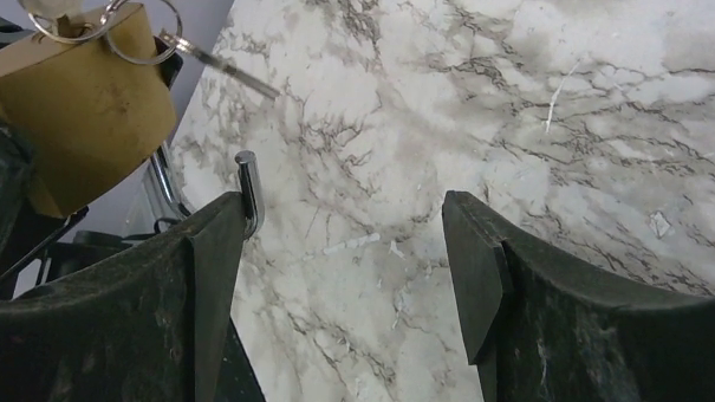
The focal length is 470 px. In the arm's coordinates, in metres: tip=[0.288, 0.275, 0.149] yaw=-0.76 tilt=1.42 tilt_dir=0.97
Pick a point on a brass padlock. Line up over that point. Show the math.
Brass padlock: at (95, 112)
Going straight down, the gripper lands at: (344, 198)
Offset right in the picture ≈ -0.006 m
Offset up in the picture ≈ 0.005 m
Picture right, in the arm's axes = (cos(yaw), sin(yaw)) = (cos(-0.76), sin(-0.76)) = (0.725, -0.689)
Picture up, in the arm's axes = (-sin(yaw), cos(yaw)) = (0.689, 0.725)
Move = offset right * picture right + offset up * picture up = -0.006 * (0.725, -0.689) + 0.005 * (0.689, 0.725) = (-0.001, 0.008) m
Goal = tip + move = (0.288, 0.275) + (-0.001, 0.008) = (0.287, 0.283) m
Length of the move = sqrt((-0.001)^2 + 0.008^2) = 0.008 m
Lined up before moving (within 0.02 m)? 0.008 < 0.02, so yes
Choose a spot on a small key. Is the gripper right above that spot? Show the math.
Small key: at (271, 95)
Going straight down, the gripper lands at: (344, 198)
Offset right in the picture ≈ -0.261 m
Offset up in the picture ≈ 0.218 m
Picture right, in the arm's axes = (cos(yaw), sin(yaw)) = (cos(-0.76), sin(-0.76)) = (0.725, -0.689)
Picture up, in the arm's axes = (-sin(yaw), cos(yaw)) = (0.689, 0.725)
Move = offset right * picture right + offset up * picture up = -0.261 * (0.725, -0.689) + 0.218 * (0.689, 0.725) = (-0.039, 0.338) m
Goal = tip + move = (0.288, 0.275) + (-0.039, 0.338) = (0.249, 0.613) m
Length of the move = sqrt((-0.039)^2 + 0.338^2) = 0.340 m
Lined up (within 0.02 m)? 0.340 >= 0.02, so no
